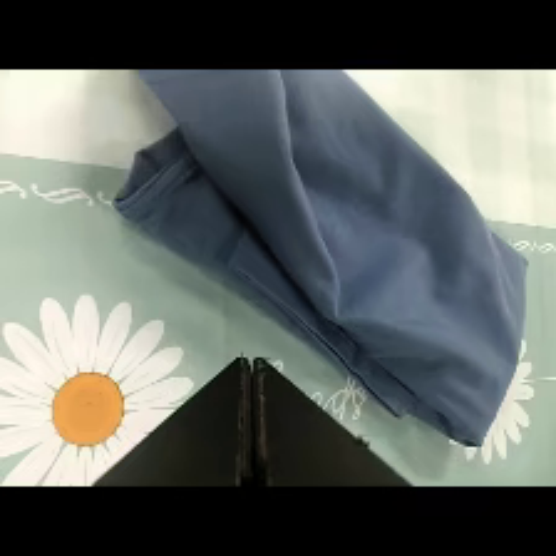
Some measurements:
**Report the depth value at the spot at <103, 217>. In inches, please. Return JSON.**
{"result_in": 12.9}

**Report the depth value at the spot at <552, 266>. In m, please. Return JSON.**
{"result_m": 0.533}

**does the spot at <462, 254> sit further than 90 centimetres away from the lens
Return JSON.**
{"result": false}

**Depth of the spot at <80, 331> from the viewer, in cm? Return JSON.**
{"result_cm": 31.6}

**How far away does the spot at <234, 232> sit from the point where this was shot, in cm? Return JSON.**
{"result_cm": 36.4}

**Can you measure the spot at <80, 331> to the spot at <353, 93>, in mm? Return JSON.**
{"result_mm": 244}

